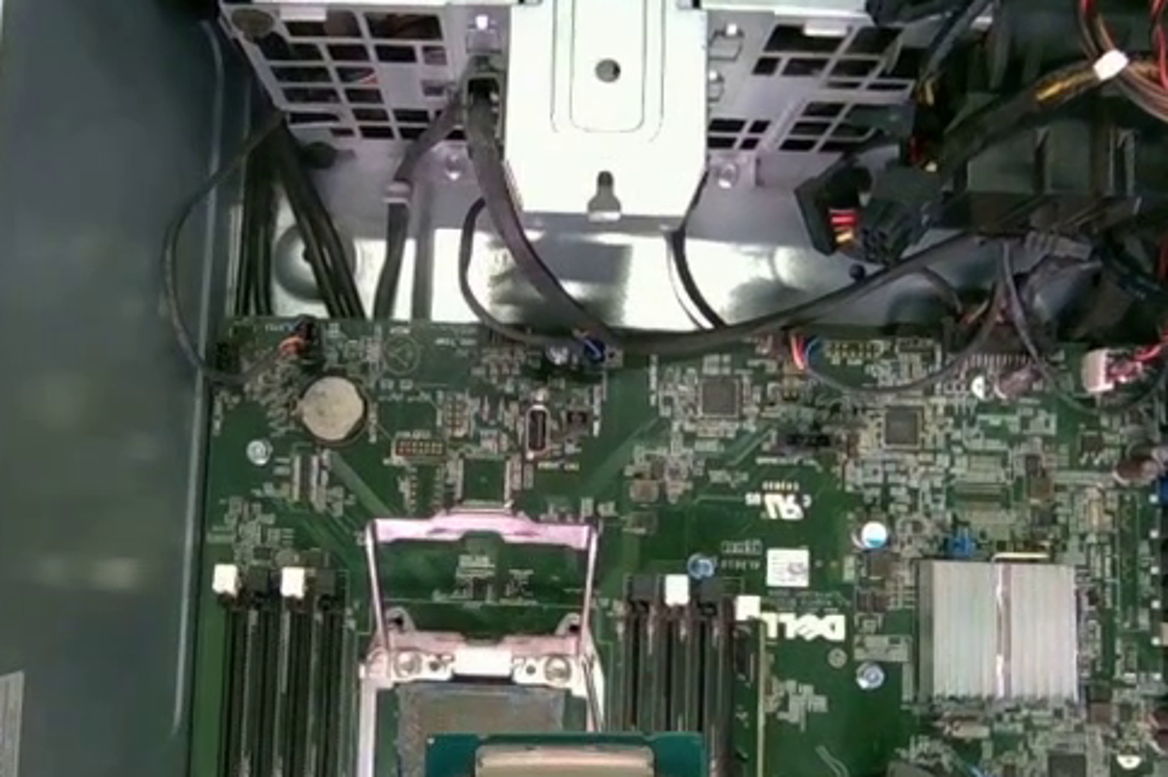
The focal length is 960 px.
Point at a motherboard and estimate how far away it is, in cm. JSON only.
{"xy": [867, 587], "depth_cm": 29.9}
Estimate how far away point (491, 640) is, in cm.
29.6
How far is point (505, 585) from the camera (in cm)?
30.1
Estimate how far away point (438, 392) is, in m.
0.307
